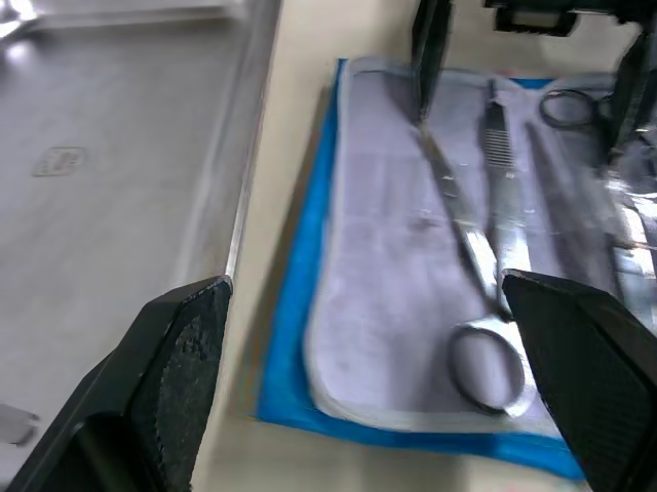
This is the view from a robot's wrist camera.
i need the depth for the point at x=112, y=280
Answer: 15.9cm
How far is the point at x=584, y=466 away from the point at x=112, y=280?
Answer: 16.0cm
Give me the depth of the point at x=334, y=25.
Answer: 24.1cm
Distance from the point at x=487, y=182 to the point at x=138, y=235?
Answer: 14.2cm
